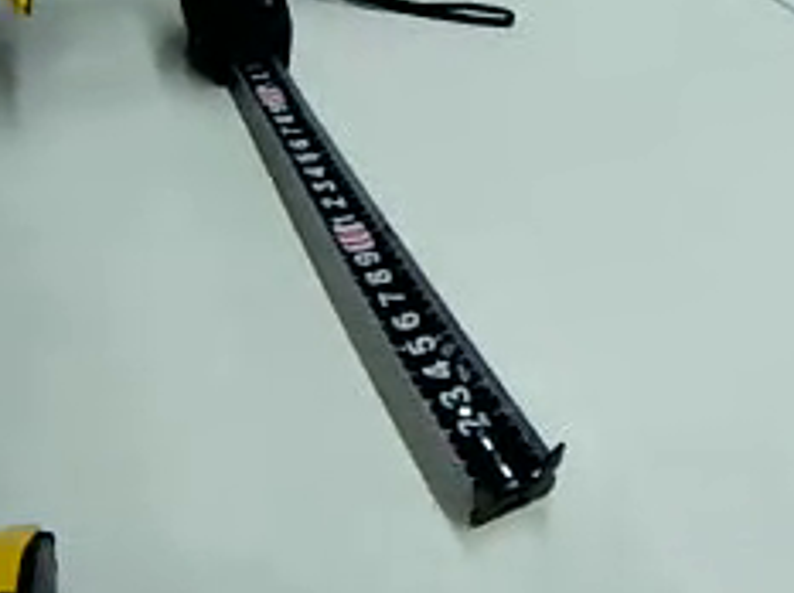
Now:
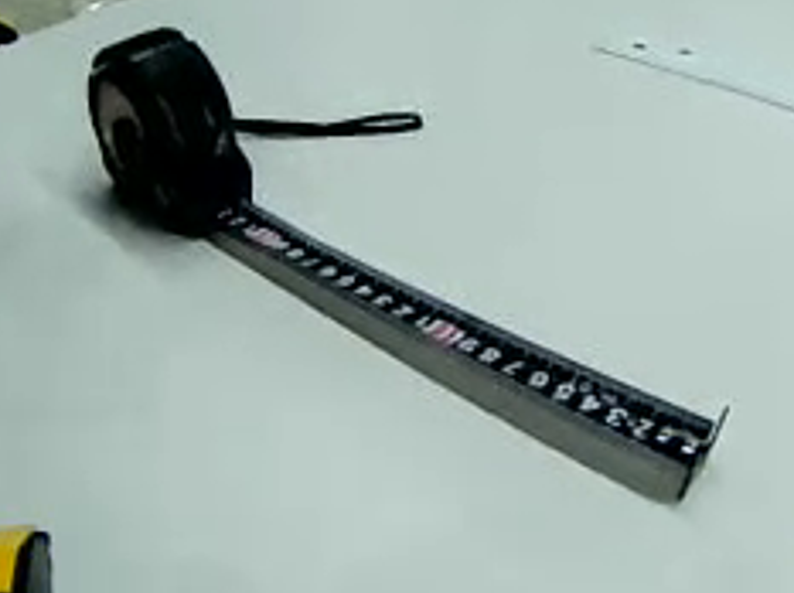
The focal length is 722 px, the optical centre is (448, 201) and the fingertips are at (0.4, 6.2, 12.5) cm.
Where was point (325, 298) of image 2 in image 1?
[284, 170]
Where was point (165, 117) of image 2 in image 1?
out of view
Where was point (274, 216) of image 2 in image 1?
[291, 78]
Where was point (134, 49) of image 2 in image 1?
out of view
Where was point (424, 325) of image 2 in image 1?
[341, 224]
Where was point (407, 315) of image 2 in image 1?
[334, 208]
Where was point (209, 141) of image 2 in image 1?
out of view
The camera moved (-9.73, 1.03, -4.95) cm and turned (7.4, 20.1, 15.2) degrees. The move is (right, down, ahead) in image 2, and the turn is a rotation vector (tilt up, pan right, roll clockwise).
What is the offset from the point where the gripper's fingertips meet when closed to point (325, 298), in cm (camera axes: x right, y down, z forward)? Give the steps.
In image 1: (284, 170)
Lens distortion: small
Without the rotation = (284, 170) rotated by (-7.4, -20.1, -15.2) degrees = (-8, 355)
Shift in x = -8 - 325 = -333 px
Pixels from centre = -8 - 448 = -456 px
Depth = (focal length * move right - pixels from centre * move ahead) / shift = (722 * (-9.73) - (-456) * (-4.95)) / (-333) = (-7025.06 - 2257.2) / (-333) = -9282.26 / (-333) = 27.9 cm
Right of the camera ≈ -4.9 cm
Down from the camera ≈ 3.8 cm
From the fingertips = (right, down, depth) - fingertips = (-4.9, 3.8, 27.9) - (0.4, 6.2, 12.5) = (-5.3, -2.4, 15.4) cm
Between the fingers? no
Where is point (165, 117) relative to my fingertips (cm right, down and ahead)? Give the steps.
In image 1: out of view, so can't triangulate
Depth by eye ≈ 29.6 cm
Right of the camera ≈ -12.4 cm
Down from the camera ≈ -3.6 cm
From the fingertips = (right, down, depth) - fingertips = (-12.4, -3.6, 29.6) - (0.4, 6.2, 12.5) = (-12.8, -9.8, 17.1) cm
Between the fingers? no
